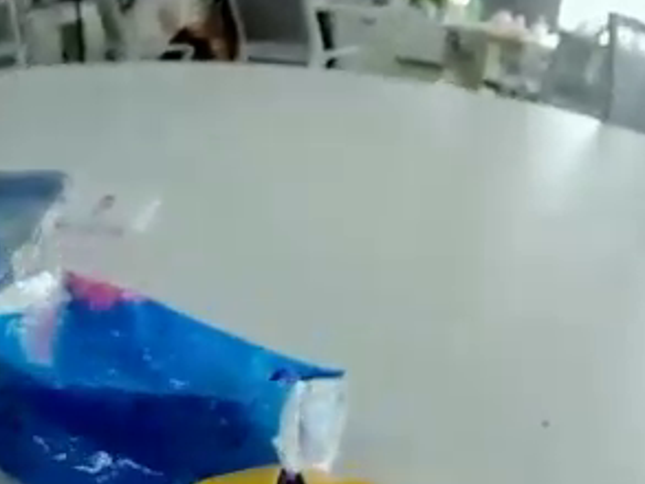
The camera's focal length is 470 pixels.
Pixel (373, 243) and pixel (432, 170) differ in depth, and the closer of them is pixel (373, 243).
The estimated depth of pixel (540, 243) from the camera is 13.5 inches.
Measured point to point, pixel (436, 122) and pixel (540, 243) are 11.8 inches apart.
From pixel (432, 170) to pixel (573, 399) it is 10.9 inches.
